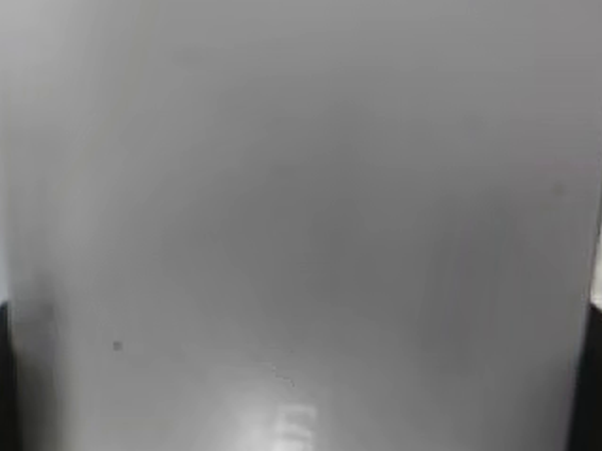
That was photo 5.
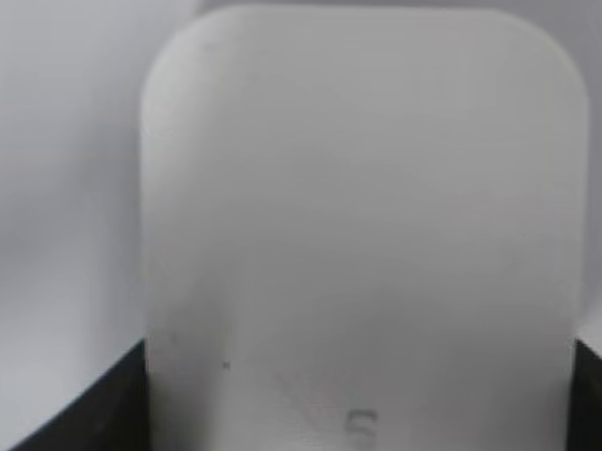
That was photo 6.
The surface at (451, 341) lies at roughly 10 cm from the camera.
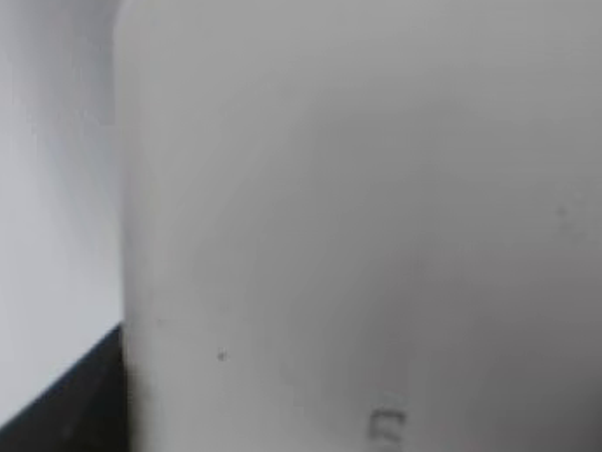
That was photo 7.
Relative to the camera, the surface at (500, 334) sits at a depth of 10 cm.
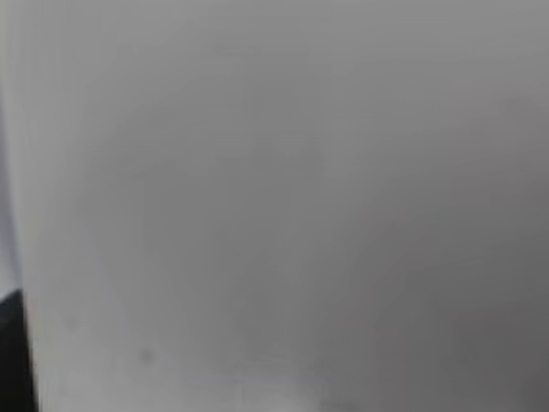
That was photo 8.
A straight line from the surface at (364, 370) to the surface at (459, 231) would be 2 cm long.
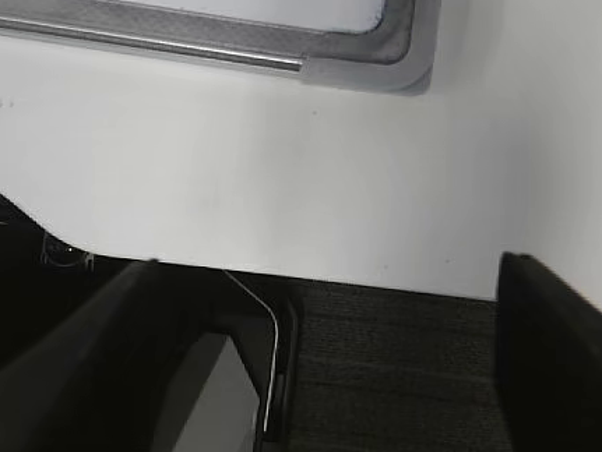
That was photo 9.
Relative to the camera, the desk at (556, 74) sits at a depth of 25 cm.
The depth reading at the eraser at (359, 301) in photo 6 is 10 cm.
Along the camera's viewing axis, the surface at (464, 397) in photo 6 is 10 cm out.
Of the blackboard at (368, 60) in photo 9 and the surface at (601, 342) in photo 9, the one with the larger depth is the blackboard at (368, 60) in photo 9.
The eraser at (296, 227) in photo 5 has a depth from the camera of 9 cm.
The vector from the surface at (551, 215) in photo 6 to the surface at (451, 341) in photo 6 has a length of 2 cm.
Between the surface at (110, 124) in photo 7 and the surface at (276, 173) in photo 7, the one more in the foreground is the surface at (276, 173) in photo 7.
